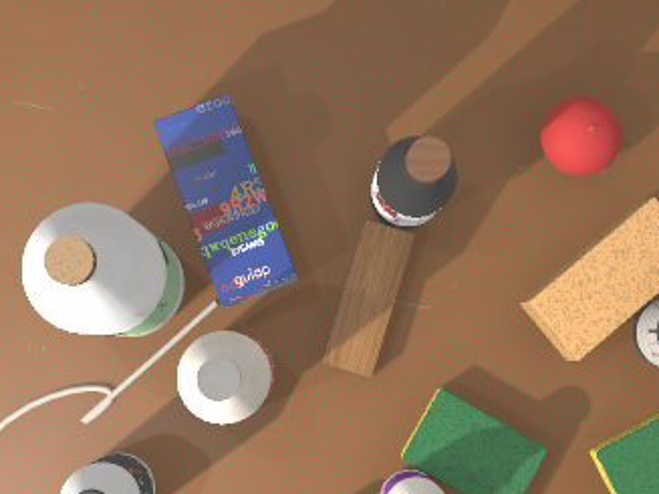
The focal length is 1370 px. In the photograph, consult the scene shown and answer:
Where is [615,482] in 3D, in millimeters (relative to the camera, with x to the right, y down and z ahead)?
(236, 195, 1122)

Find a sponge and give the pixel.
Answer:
(474, 452)

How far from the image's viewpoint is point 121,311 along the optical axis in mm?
913

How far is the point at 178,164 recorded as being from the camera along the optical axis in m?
1.077

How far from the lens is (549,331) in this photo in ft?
3.712

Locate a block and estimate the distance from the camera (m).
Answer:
(367, 299), 1.133 m

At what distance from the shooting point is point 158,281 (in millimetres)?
956

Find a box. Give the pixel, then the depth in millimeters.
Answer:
(226,200), 1076 millimeters

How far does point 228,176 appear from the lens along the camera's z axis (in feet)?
3.534

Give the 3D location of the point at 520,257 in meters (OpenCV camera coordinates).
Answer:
(0.164, 0.009, 1.165)

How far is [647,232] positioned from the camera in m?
1.114

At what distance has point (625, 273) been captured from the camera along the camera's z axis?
1.111 m

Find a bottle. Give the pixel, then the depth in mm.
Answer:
(412, 182), 973 mm

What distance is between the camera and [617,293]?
1110 mm
